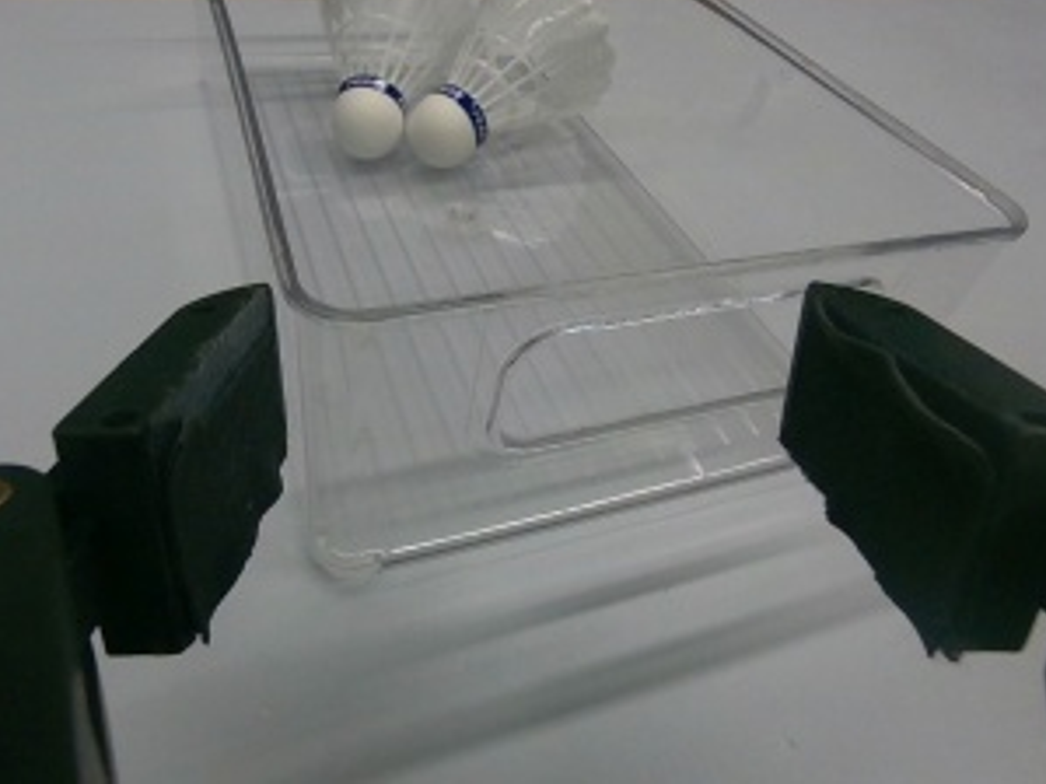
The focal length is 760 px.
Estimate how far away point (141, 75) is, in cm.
31.8
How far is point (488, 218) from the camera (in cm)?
26.9
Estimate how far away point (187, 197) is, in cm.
25.8
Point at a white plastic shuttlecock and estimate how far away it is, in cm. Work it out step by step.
Position in the image: (529, 68)
Opposite edges: (462, 45), (567, 114)
Apparent span = sqrt((567 - 462)**2 + (114 - 45)**2) = 126 px
Physical span ~ 4.9 cm
Distance = focal length * physical span / apparent span = 760 * 4.9 / 126 = 29.6 cm
